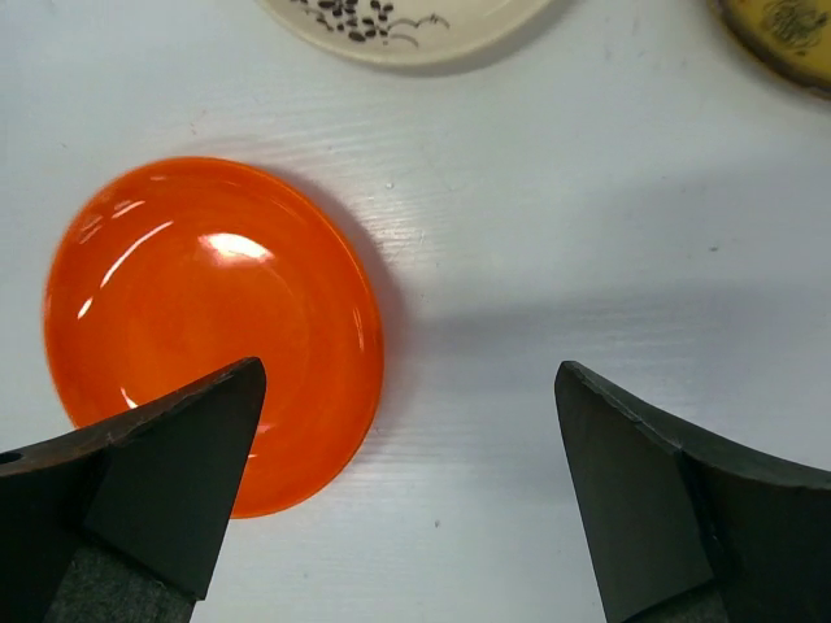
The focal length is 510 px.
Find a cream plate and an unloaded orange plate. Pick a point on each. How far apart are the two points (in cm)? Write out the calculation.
Cream plate: at (410, 33), depth ≈ 19.2 cm
Unloaded orange plate: at (198, 265), depth ≈ 21.6 cm
Gap in the image plane ≈ 12.6 cm
Depth gap = 21.6 − 19.2 = 2.4 cm
Straight-line distance = √(gap in the image plane² + depth gap²) = √(12.6² + 2.4²) = 12.8 cm
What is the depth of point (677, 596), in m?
0.078
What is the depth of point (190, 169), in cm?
20.1
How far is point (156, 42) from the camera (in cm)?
21.0
